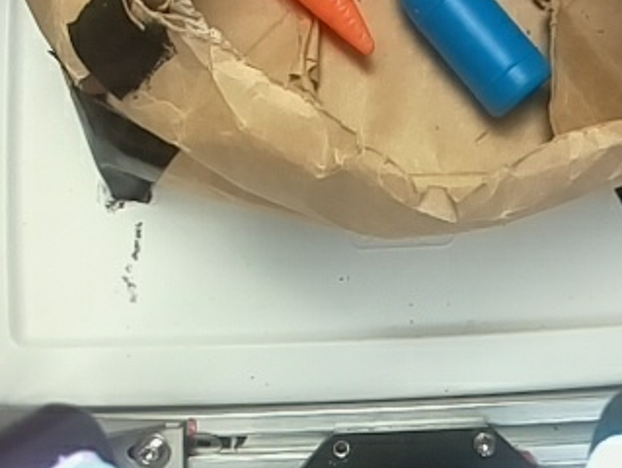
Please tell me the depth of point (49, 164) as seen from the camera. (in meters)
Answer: About 0.299 meters from the camera.
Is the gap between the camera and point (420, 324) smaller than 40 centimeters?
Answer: Yes
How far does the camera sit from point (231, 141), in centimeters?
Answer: Its depth is about 17.7 centimeters.
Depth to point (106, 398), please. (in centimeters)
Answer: Somewhere near 29.0 centimeters.
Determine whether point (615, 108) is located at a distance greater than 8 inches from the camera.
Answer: Yes
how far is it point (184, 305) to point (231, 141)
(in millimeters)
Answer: Around 132 millimeters, point to point.
